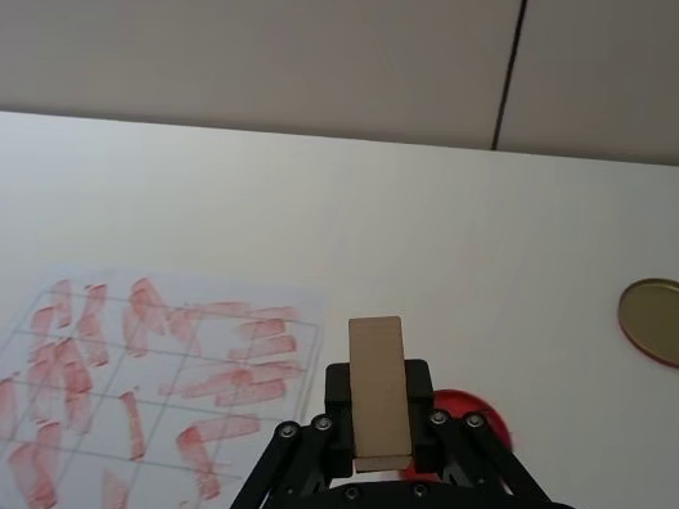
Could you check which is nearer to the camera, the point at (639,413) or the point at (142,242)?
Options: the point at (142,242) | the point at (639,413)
the point at (639,413)
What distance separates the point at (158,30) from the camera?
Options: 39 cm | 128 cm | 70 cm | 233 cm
39 cm
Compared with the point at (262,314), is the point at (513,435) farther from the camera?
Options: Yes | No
No
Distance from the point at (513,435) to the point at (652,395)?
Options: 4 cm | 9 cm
9 cm
